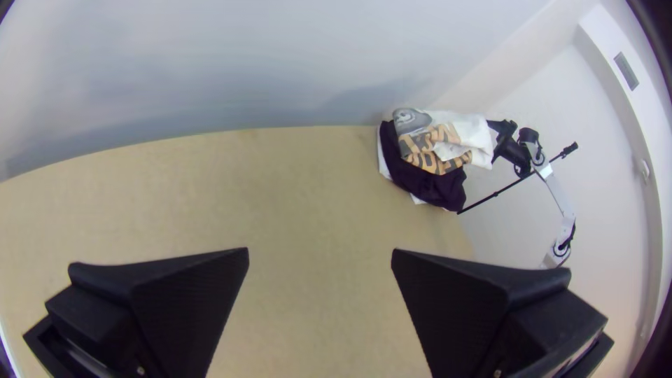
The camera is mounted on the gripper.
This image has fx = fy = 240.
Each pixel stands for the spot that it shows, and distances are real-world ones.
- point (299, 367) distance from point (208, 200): 29.8 centimeters
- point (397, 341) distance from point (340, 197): 32.5 centimeters
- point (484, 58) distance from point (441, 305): 114.3 centimeters
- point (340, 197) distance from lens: 49.6 centimeters
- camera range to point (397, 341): 40.4 centimeters
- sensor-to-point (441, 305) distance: 6.7 centimeters
